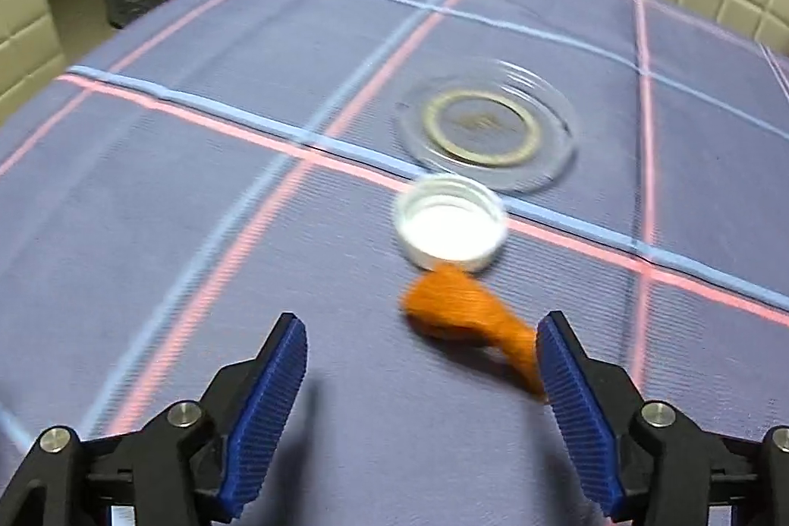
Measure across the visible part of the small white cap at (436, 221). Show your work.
Real span ≈ 4.1 cm
Edge pixels: (393, 218), (507, 226)
Apparent span = √((507 − 393)² + (226 − 218)²) = 114 px
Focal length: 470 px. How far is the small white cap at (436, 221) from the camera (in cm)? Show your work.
Distance = focal length × real span / apparent span = 470 × 4.1 / 114 = 16.9 cm
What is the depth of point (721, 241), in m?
0.189
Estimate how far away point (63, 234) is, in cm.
15.6
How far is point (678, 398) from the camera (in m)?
0.137
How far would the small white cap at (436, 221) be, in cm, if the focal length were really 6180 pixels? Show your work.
Distance = focal length × real span / apparent span = 6180 × 4.1 / 114 = 222.3 cm
